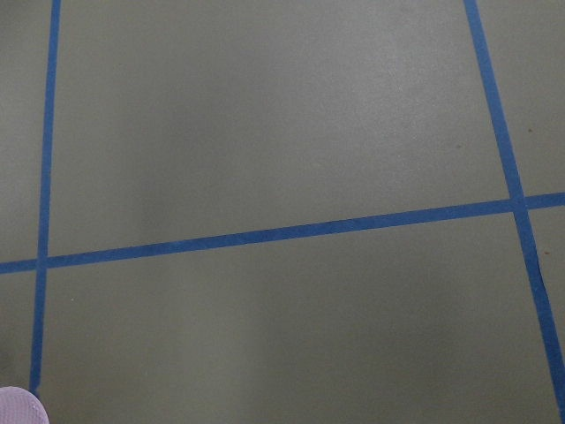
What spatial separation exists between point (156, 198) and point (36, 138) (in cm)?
14.3

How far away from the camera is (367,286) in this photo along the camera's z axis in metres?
0.309

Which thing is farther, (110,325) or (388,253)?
(110,325)

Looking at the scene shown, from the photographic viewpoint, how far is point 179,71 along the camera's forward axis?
1.249 ft

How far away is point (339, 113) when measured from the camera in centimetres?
34.5

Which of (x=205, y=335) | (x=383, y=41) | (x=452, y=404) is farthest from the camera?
(x=383, y=41)

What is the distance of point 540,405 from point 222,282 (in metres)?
0.241

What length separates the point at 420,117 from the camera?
0.333 meters

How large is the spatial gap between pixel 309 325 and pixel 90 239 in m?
0.203

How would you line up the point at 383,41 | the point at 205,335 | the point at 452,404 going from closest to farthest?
the point at 452,404 < the point at 205,335 < the point at 383,41

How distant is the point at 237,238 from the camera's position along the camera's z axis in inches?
13.15

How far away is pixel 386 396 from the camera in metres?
0.289

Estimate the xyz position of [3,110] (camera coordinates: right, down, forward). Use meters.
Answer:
(-0.276, -0.099, 0.402)

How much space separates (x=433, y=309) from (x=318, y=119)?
17.7 cm

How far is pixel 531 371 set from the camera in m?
0.279

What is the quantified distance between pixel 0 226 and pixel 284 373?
28.9 cm

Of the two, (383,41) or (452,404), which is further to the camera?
(383,41)

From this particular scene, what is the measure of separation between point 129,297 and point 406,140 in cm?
26.1

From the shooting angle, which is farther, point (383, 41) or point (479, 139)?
point (383, 41)

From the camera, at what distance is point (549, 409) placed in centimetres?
27.2

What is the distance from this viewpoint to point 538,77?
0.326m

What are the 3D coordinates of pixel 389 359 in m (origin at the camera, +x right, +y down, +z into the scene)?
(0.078, 0.108, 0.295)

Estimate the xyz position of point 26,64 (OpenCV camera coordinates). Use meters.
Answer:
(-0.259, -0.148, 0.411)
